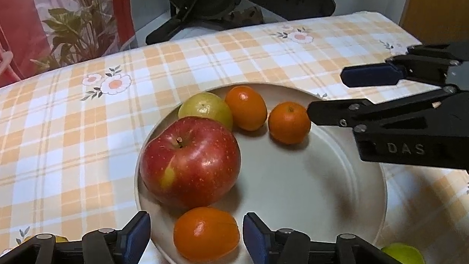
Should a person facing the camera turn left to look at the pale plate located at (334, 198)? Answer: yes
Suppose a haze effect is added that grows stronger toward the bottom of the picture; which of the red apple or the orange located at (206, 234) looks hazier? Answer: the orange
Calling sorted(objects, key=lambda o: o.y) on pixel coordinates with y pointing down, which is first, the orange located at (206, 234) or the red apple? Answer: the red apple
